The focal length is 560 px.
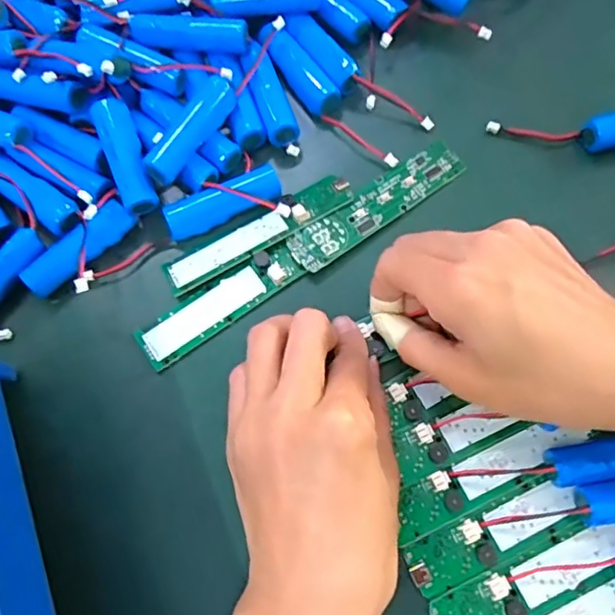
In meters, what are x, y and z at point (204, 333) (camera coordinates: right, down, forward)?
(-0.056, 0.014, 0.306)

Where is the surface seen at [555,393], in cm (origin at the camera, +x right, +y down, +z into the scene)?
(10.0, 3.5, 22.6)

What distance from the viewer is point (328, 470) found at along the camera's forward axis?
0.22m

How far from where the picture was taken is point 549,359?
0.730ft

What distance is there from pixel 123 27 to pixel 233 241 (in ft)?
0.47

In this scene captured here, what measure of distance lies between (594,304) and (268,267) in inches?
6.45

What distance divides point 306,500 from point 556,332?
0.390 feet

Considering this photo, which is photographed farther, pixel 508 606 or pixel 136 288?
pixel 136 288

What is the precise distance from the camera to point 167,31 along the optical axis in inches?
12.97

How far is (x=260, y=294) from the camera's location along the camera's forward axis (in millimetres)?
312

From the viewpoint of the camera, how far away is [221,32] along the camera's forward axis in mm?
330

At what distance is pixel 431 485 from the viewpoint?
0.28m

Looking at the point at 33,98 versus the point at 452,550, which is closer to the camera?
the point at 452,550

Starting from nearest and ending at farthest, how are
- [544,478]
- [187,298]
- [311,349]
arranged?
[311,349] < [544,478] < [187,298]

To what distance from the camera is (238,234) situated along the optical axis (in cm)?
32.3

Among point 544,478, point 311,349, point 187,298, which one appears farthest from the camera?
point 187,298

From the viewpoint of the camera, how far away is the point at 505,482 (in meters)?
0.28

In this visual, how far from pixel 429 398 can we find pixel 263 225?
13.3cm

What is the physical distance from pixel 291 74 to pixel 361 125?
0.05m

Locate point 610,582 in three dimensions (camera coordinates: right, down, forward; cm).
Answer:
(14.0, 12.7, 26.0)

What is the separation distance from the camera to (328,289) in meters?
0.32

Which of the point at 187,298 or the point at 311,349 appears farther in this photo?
the point at 187,298
